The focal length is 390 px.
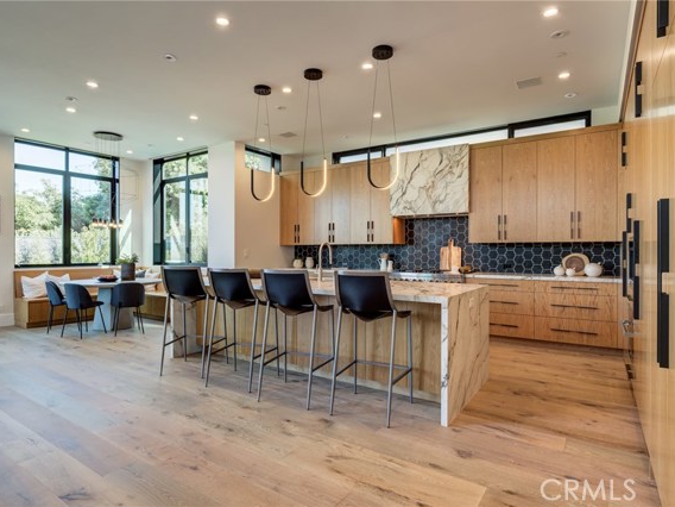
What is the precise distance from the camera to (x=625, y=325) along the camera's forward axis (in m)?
3.45

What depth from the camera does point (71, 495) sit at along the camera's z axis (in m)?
1.97

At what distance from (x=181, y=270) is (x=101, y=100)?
2.82 meters

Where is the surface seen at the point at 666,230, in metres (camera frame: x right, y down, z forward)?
(1.25, -0.09, 1.50)

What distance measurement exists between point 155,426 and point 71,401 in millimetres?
997

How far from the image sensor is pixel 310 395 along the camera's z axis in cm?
323

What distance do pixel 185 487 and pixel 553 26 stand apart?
4273 millimetres

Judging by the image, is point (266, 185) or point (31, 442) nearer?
point (31, 442)

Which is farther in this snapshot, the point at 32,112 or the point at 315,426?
the point at 32,112

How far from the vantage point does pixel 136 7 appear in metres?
3.06

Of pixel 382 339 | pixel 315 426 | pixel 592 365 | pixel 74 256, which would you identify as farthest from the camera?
pixel 74 256

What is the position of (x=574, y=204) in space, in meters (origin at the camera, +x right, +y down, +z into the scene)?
(3.03, -0.63, 5.02)

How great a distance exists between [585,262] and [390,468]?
437 cm

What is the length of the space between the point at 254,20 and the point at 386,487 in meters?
3.48

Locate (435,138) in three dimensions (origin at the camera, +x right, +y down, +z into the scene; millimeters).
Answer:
(1647, -1928, 6605)

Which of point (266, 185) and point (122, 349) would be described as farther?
point (266, 185)

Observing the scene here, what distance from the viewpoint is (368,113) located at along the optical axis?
547 cm

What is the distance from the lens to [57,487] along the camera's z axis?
2.04m

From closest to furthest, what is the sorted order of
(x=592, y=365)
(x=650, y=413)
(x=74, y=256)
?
(x=650, y=413) < (x=592, y=365) < (x=74, y=256)

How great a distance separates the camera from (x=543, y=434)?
2580 mm

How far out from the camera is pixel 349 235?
22.7ft

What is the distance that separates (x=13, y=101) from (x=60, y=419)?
4.33 meters

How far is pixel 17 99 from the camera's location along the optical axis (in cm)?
492
